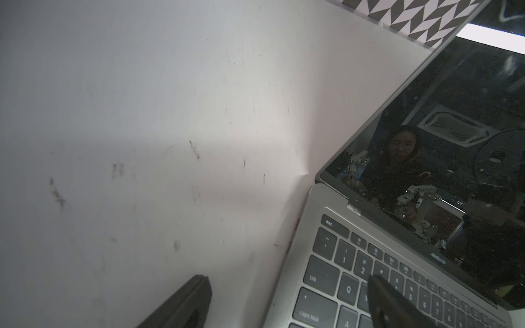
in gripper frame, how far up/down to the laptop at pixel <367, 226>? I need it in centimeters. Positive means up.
-2.3

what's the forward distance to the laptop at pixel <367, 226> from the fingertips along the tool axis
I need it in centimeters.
5.8

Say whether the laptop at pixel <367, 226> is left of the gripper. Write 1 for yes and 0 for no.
0

